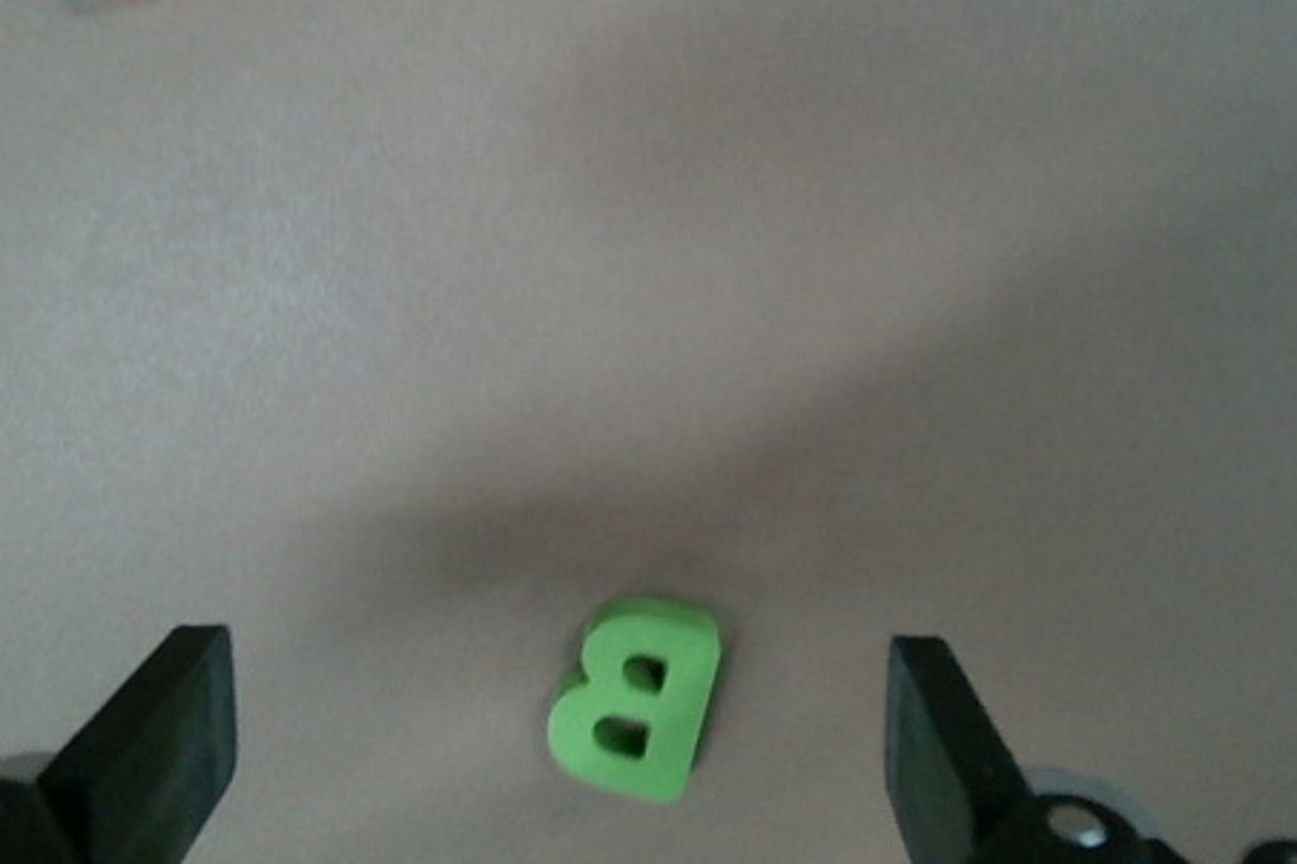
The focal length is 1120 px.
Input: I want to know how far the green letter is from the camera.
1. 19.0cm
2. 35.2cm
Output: 1
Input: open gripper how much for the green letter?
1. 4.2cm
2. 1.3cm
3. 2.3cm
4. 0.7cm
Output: 3
